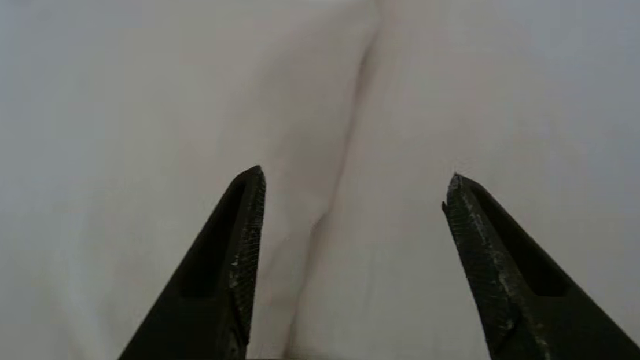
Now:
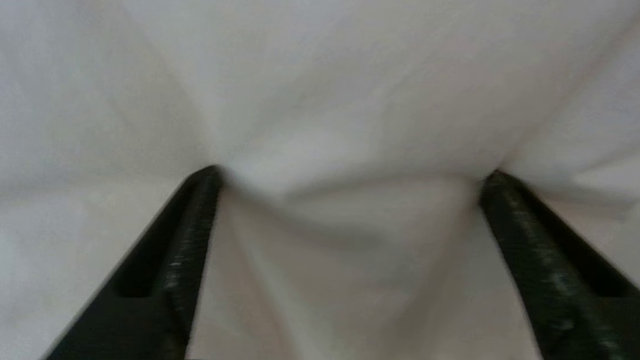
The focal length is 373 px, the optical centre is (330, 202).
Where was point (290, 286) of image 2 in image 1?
hidden
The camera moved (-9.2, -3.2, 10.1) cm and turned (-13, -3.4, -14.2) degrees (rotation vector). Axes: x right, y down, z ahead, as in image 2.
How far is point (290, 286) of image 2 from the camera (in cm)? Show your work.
In image 1: hidden, so can't triangulate
Estimated depth ≈ 14.3 cm
